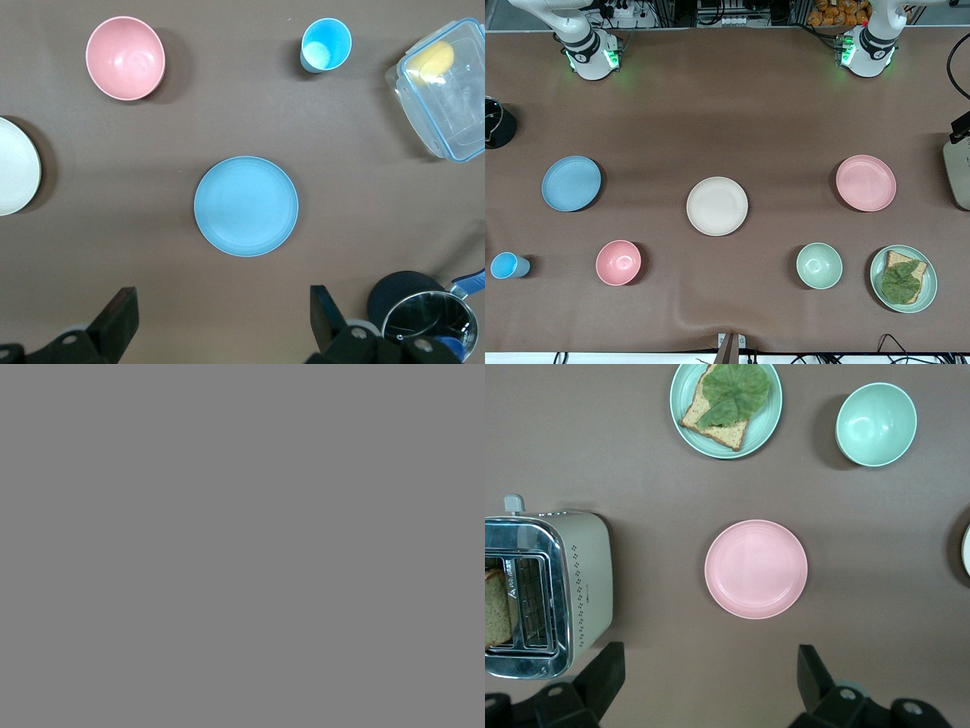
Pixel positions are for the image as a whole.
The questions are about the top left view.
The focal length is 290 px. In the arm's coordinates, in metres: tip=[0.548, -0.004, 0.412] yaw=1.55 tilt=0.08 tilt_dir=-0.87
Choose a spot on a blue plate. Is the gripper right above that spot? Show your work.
Blue plate: pixel (246, 207)
Going straight down, the gripper lands at: (248, 178)
Gap right in the image ≈ -0.005 m
Gap up in the image ≈ -0.057 m
Image right, in the arm's axes = (cos(yaw), sin(yaw)) = (cos(1.55), sin(1.55)) = (0.021, 1.000)
Image up, in the arm's axes = (-sin(yaw), cos(yaw)) = (-1.000, 0.021)
Move = gap right · image right + gap up · image up = -0.005 · (0.021, 1.000) + (-0.057) · (-1.000, 0.021) = (0.057, -0.006) m
New position = tip + move = (0.548, -0.004) + (0.057, -0.006) = (0.605, -0.010) m
Distance to move = √(0.057² + (-0.006)²) = 0.057 m
Lined up (within 0.02 m)? 0.057 ≥ 0.02, so no
